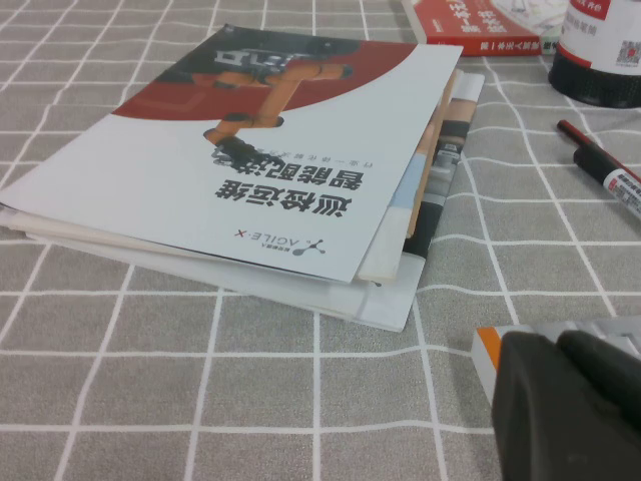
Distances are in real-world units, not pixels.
1. what is distance between point x=77, y=426 and point x=413, y=317
A rough figure will do.
Looks like 6 in.
2. Camera distance of point x=77, y=426? A rough figure will do.
Looks like 10 in.
3. Need depth of point x=413, y=317 from the camera. A rough figure will do.
12 in or so.
4. What's the range from the camera to point x=369, y=73? A rough figure will do.
Its depth is about 18 in.
